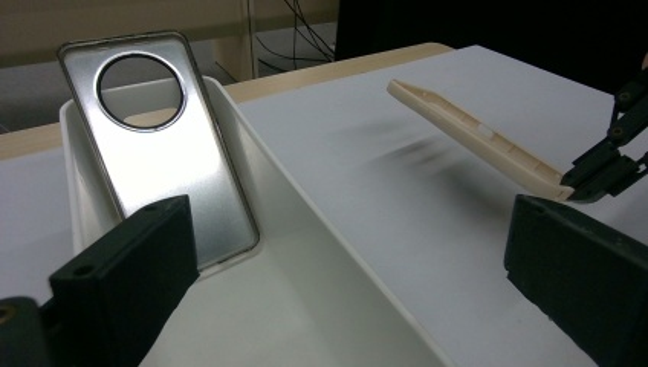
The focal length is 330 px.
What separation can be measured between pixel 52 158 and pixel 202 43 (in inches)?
89.81

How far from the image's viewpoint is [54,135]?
15.04 inches

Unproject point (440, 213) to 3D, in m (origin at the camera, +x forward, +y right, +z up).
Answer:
(0.290, 0.102, -0.026)

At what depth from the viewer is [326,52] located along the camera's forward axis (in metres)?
2.055

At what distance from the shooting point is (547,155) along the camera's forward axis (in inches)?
14.40

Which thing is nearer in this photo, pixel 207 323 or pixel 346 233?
pixel 207 323

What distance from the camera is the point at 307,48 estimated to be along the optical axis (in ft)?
6.925

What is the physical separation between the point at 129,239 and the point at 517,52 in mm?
1306

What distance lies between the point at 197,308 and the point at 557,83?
581 millimetres

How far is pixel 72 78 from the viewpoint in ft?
0.678

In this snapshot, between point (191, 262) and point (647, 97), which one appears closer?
point (191, 262)

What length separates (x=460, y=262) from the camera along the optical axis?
0.825 feet

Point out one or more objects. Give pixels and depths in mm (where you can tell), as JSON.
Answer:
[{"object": "silver phone case", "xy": [164, 153], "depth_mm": 228}, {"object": "white table", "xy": [398, 199], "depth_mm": 299}, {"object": "cream case", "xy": [479, 138]}]

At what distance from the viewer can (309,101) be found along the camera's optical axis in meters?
0.425

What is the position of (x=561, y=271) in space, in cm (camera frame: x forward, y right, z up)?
(7.4, 5.4, -2.0)

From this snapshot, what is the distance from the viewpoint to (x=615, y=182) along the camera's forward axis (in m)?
0.206

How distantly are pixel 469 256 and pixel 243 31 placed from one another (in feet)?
5.444
